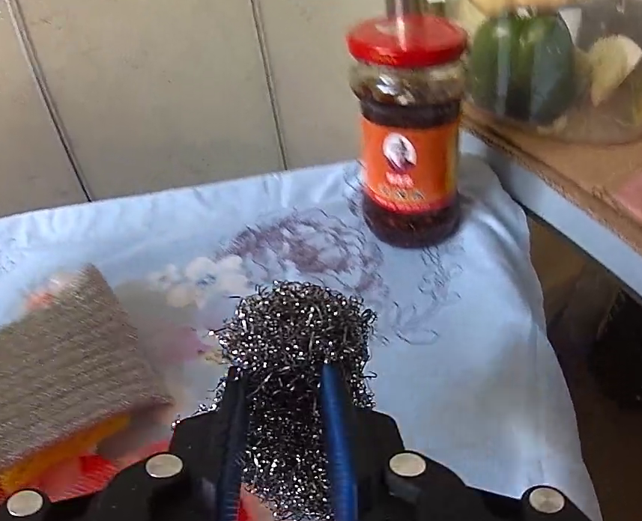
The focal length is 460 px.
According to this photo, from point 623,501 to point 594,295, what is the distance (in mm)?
299

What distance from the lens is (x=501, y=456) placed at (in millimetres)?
188

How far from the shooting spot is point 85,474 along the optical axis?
18.3 cm

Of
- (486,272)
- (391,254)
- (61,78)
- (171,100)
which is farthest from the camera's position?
(171,100)

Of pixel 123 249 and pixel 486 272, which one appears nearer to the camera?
pixel 486 272

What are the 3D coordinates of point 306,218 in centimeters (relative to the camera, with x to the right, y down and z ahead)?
(-1.0, -3.0, 32.6)

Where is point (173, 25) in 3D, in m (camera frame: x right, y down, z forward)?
(-0.245, -0.403, 0.688)

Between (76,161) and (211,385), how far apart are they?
67.7 centimetres

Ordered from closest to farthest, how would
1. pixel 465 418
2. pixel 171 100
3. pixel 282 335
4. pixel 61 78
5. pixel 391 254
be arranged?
pixel 282 335
pixel 465 418
pixel 391 254
pixel 61 78
pixel 171 100

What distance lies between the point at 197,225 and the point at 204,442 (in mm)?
264

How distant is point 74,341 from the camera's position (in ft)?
0.698

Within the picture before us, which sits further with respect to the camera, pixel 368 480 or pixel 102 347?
pixel 102 347

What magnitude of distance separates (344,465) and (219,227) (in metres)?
0.270

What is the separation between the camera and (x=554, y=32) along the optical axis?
27.2cm

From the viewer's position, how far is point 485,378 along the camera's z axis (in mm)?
221

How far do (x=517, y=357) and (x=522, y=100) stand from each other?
0.672ft

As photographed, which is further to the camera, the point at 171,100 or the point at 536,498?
the point at 171,100

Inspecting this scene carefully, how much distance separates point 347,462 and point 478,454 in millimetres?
141

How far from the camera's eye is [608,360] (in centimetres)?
56.0

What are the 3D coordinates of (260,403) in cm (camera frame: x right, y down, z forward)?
(-1.5, 3.7, 11.5)

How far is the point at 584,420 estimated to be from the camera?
0.551 meters

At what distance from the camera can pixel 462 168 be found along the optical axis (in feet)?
1.121

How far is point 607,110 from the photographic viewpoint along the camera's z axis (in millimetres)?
291
